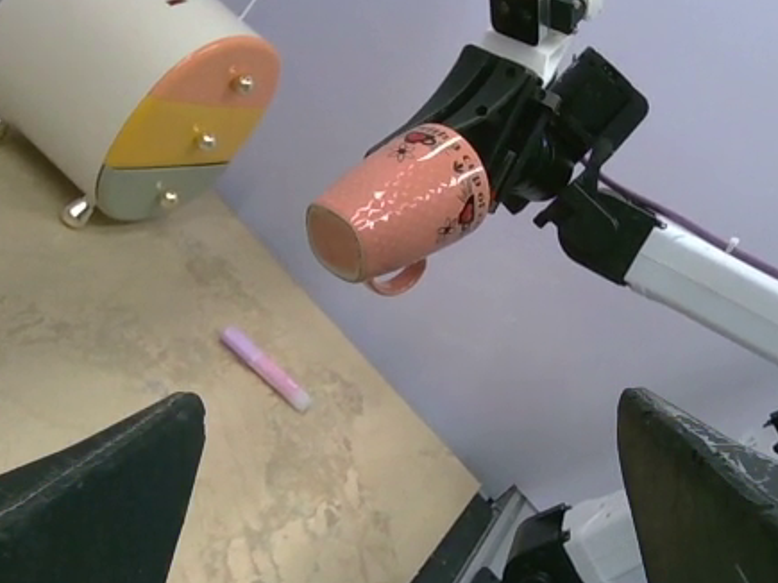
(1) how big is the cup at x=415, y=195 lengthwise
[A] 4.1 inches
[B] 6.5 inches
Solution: A
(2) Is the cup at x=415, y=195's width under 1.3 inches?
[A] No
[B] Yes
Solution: A
